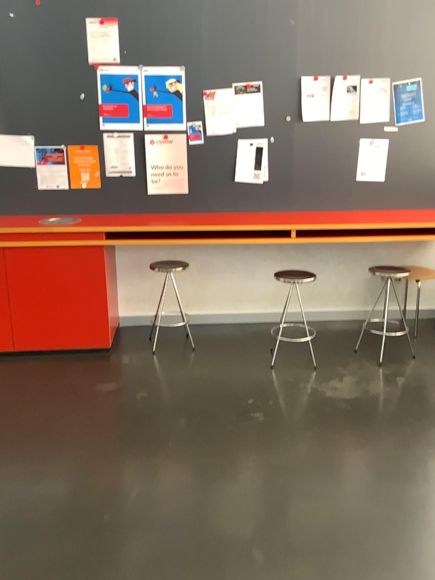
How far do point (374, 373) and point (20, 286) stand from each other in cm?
239

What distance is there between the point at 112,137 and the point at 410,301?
2630 millimetres

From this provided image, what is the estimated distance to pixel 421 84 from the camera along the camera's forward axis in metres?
4.24

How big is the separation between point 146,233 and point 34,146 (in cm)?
106

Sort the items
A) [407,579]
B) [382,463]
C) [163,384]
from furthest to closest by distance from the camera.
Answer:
[163,384] > [382,463] > [407,579]

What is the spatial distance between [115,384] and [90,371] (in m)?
0.29

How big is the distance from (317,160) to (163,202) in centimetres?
118

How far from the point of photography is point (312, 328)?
15.1ft

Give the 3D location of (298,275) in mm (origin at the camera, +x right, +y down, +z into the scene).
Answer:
(604, -108, 4454)

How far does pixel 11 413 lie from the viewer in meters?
3.35

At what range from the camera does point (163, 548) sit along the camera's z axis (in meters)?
2.31

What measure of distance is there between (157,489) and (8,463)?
751 millimetres

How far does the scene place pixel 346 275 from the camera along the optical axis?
473 centimetres

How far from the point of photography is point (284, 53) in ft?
13.6

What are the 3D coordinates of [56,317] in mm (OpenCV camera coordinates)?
(-1091, 187, 4094)

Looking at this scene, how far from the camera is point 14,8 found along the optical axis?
3.96 m

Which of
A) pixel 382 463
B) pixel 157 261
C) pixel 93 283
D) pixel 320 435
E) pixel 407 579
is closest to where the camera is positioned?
pixel 407 579

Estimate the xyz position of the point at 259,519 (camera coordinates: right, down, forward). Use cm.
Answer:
(17, 93, 246)

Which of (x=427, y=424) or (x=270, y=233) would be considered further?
(x=270, y=233)

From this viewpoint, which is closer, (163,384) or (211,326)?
(163,384)

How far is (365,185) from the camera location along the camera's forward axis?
440 cm

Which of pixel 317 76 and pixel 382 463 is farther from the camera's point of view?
pixel 317 76

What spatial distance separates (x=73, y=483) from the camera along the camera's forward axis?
2.71 metres
